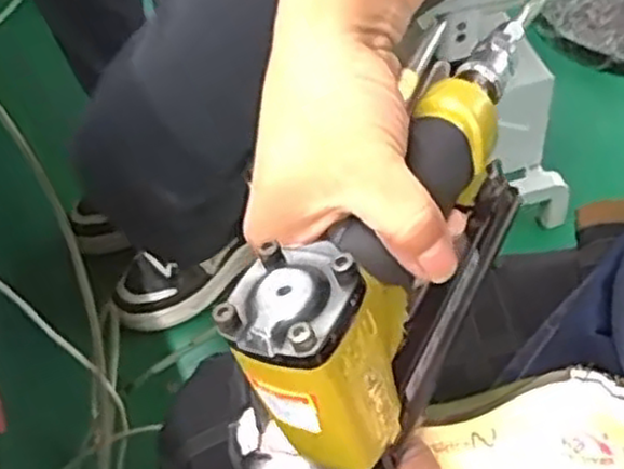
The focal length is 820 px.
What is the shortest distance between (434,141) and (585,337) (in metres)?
0.136

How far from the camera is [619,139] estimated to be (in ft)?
4.472

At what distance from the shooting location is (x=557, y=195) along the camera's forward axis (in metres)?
1.236

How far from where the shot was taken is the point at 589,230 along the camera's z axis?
48.9 cm

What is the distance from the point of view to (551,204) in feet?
4.055

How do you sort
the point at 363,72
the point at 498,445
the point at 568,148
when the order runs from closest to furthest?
the point at 363,72
the point at 498,445
the point at 568,148

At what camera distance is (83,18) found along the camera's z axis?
111.8 centimetres

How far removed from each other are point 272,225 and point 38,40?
3.876 feet

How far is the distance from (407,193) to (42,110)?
47.76 inches

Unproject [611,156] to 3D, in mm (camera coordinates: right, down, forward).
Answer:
(491, -128, 1347)

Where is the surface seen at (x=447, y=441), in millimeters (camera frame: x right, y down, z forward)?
(64, 97, 380)

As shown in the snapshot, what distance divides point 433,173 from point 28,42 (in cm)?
118.9

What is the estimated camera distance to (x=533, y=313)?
0.483 m

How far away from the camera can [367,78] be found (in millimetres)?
323

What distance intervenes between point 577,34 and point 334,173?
53.79 inches

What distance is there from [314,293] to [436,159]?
10.6 cm

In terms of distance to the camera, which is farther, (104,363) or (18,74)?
(18,74)

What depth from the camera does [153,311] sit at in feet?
3.870

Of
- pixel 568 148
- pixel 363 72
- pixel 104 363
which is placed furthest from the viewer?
pixel 568 148

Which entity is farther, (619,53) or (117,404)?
(619,53)

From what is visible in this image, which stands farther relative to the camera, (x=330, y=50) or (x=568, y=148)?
(x=568, y=148)

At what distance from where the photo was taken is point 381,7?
344 millimetres

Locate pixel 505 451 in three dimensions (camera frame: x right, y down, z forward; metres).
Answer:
(0.088, 0.098, 0.365)
